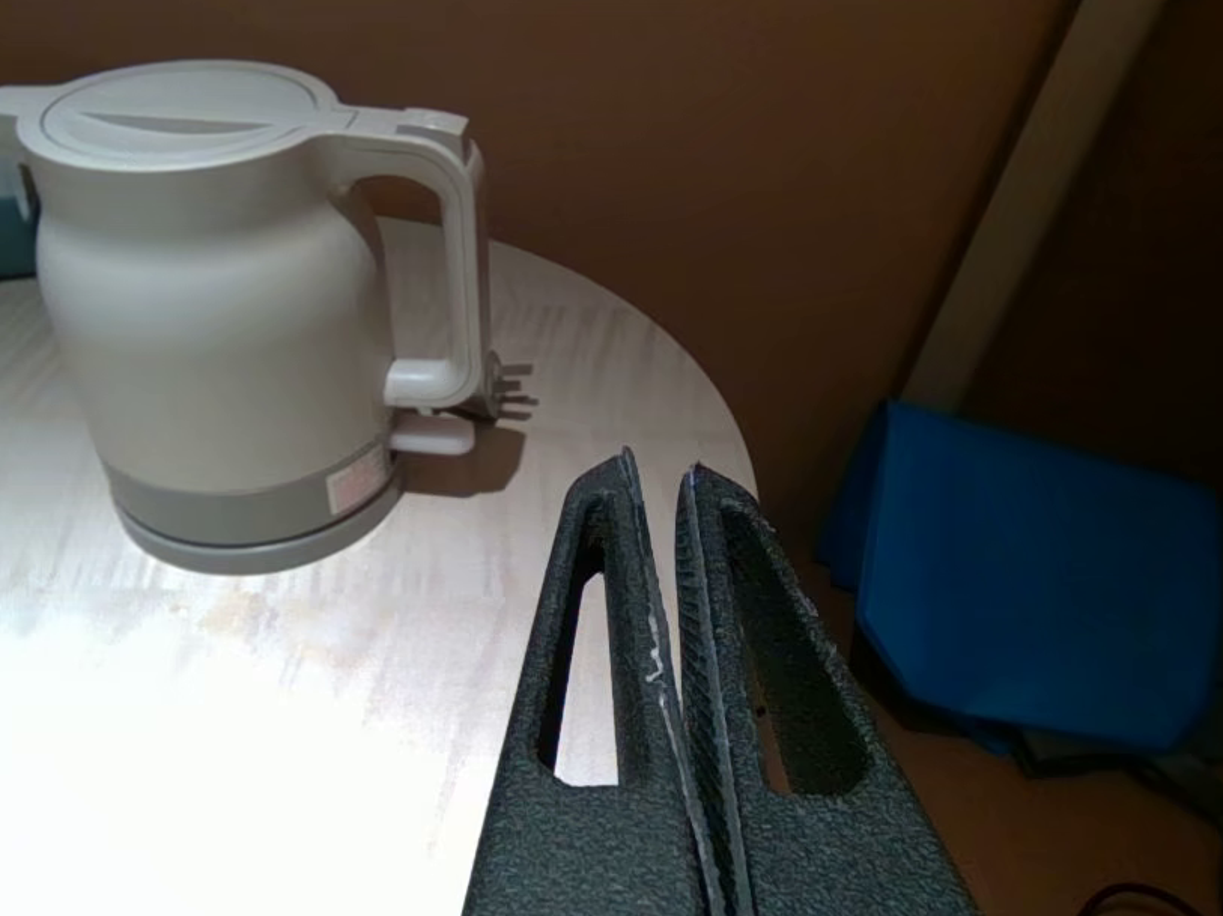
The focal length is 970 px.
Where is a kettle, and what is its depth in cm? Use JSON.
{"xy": [230, 300], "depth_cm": 34.6}
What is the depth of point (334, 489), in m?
0.41
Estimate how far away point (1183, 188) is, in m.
0.62
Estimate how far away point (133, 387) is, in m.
0.37
